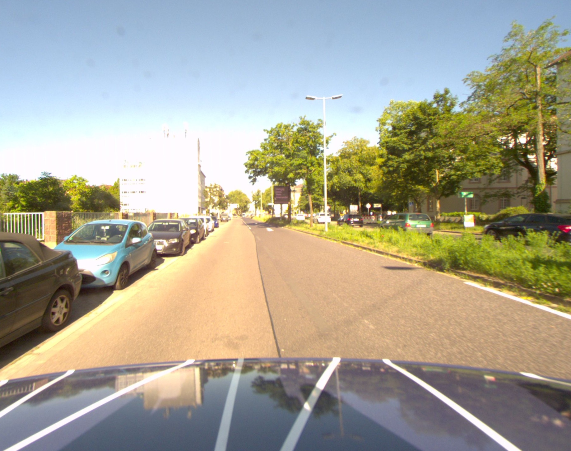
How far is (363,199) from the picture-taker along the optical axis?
6589cm

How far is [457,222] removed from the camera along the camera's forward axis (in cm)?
3418

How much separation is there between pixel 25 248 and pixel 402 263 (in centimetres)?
885

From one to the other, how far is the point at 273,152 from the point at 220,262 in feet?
72.5

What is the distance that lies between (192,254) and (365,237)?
774 centimetres

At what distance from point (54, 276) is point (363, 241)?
38.0 feet

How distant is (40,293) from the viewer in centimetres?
316

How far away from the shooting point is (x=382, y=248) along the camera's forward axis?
438 inches

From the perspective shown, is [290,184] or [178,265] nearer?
[178,265]

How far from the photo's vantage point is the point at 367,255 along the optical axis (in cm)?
1095

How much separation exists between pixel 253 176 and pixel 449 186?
1926cm

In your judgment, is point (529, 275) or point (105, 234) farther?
point (105, 234)

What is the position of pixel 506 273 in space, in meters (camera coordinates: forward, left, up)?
(5.77, -3.83, -0.84)

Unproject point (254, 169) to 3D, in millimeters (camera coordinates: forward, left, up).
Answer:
(32088, 3768, 6503)

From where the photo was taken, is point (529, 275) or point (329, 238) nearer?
point (529, 275)

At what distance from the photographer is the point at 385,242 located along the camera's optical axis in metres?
12.2

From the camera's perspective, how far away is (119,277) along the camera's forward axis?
18.3 feet

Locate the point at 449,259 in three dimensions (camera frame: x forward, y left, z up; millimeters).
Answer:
(7351, -3716, -780)

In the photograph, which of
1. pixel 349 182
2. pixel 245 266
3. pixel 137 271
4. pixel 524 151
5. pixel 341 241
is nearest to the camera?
pixel 137 271

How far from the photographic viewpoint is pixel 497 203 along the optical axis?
42559 millimetres

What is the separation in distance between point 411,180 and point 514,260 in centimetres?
2448

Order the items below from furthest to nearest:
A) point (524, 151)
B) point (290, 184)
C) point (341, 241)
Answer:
point (524, 151) > point (290, 184) > point (341, 241)

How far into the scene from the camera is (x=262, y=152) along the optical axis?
32832 mm
